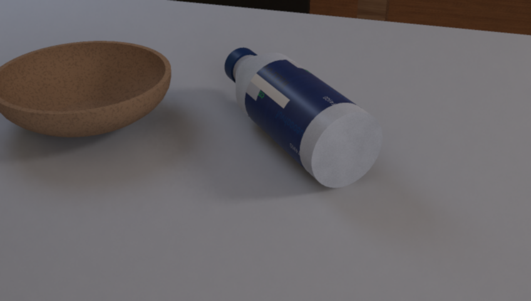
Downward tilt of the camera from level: 31°
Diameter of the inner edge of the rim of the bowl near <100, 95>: 13 cm
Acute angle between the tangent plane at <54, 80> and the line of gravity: 52°
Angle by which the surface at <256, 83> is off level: 53°
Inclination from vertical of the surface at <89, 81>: 60°
